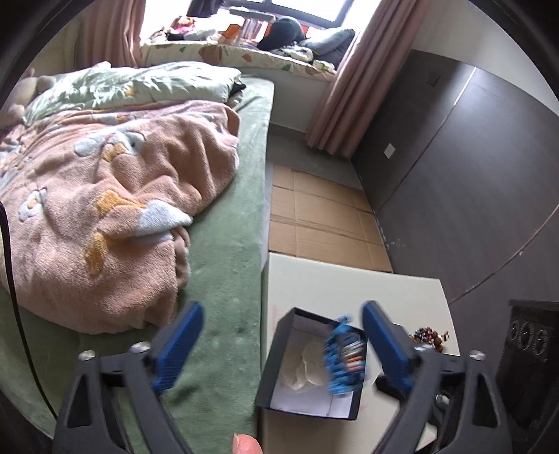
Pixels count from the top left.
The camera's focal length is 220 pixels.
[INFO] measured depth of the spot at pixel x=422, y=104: 87 centimeters
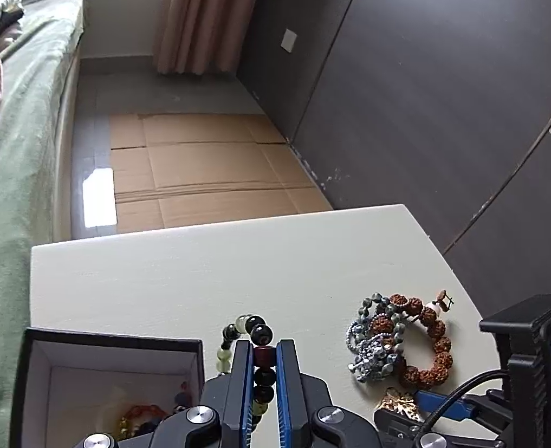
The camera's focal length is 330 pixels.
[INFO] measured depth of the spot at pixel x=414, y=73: 77 centimeters
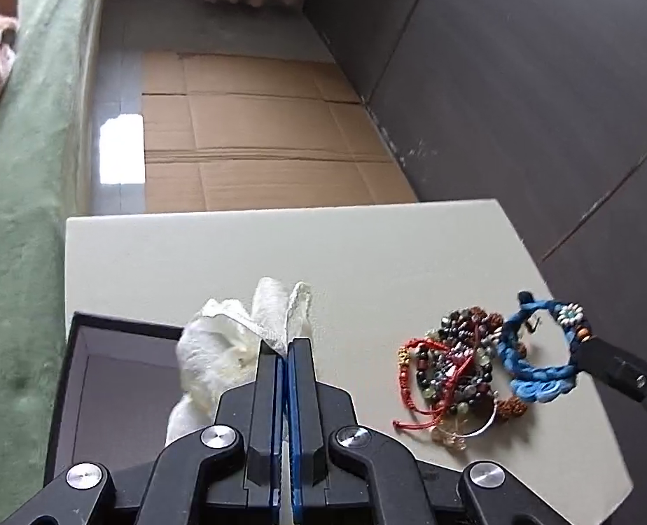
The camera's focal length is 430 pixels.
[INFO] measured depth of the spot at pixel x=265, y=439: 8 centimeters
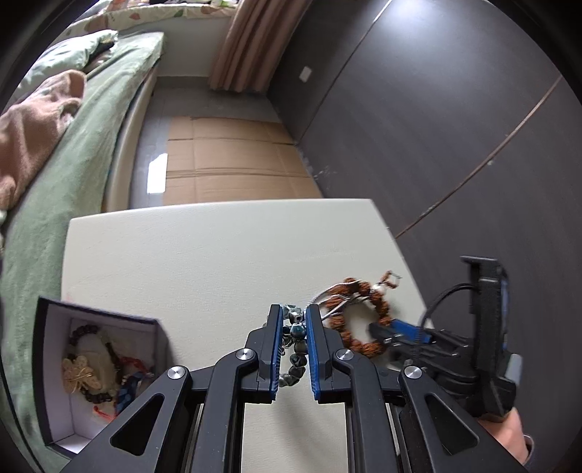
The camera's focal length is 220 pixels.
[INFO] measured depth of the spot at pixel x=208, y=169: 84 centimeters
